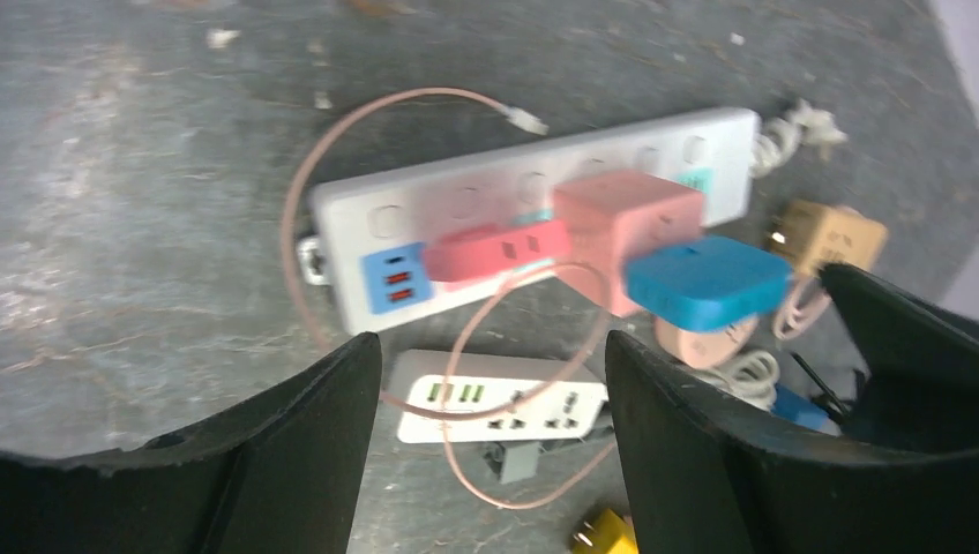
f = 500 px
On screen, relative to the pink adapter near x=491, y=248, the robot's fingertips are lower.
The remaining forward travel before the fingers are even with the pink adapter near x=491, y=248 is 6.8 centimetres.
